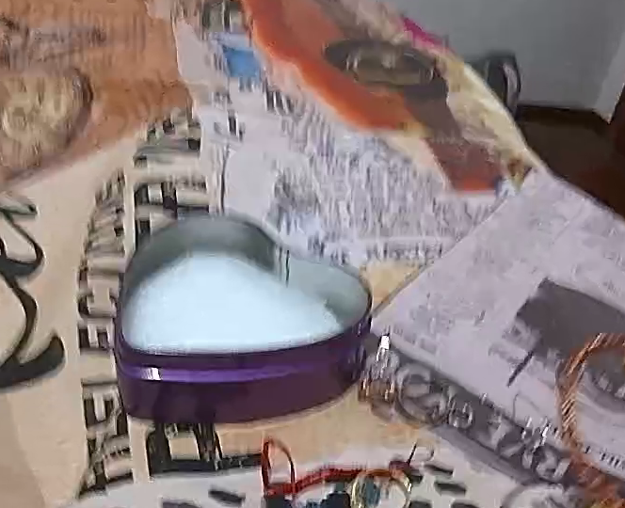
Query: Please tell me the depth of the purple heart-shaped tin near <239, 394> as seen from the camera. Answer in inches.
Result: 7.7
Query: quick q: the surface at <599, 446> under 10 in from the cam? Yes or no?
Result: yes
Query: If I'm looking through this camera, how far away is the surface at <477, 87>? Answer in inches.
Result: 28.3
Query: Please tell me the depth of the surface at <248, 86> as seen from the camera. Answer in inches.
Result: 19.8
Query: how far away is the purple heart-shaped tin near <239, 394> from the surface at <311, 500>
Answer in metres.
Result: 0.046
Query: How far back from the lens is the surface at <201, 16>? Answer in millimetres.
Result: 739
